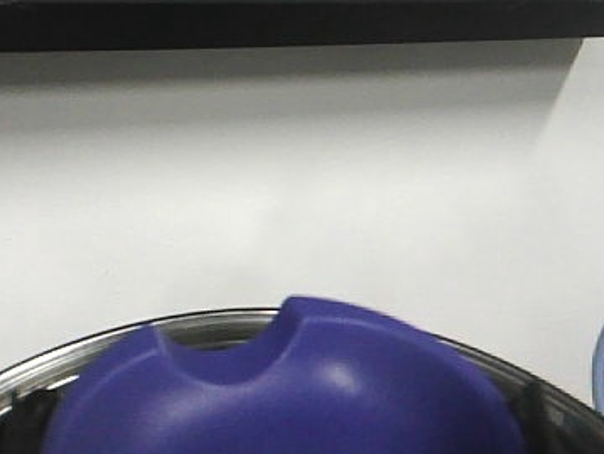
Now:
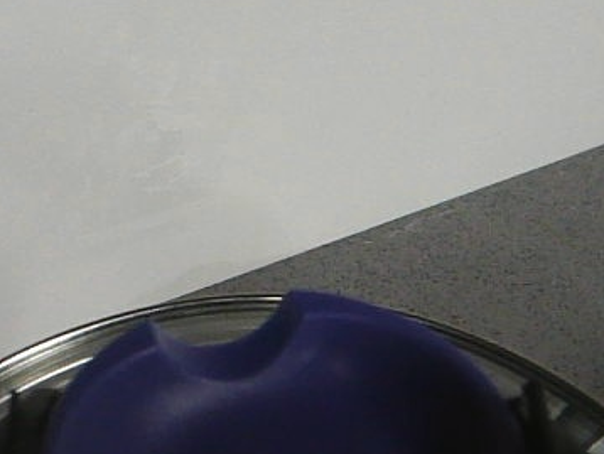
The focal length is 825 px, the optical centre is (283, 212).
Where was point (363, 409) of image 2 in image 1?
moved
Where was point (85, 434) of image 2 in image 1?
on the gripper
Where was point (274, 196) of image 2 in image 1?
hidden
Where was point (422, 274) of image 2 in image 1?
out of view
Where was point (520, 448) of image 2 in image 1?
on the gripper
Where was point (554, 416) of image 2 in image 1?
on the gripper
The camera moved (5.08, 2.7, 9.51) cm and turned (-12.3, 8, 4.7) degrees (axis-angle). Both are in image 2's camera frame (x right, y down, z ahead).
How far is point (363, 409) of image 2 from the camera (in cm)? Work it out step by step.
In image 1: it moved, so can't triangulate
Depth by eye ≈ 9.6 cm
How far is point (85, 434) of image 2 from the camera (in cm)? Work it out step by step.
In image 1: it moves with the camera, so can't triangulate
Depth by eye ≈ 9.1 cm
